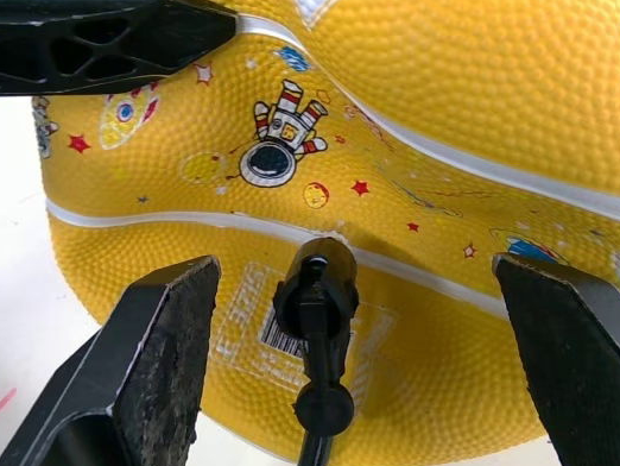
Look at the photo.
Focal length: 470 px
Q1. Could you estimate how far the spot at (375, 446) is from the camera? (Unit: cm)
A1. 12.3 centimetres

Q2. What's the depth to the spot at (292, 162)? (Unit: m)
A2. 0.135 metres

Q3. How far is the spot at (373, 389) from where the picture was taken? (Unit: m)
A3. 0.128 metres

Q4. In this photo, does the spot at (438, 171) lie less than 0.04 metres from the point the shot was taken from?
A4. No

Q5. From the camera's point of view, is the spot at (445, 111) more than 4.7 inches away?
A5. No

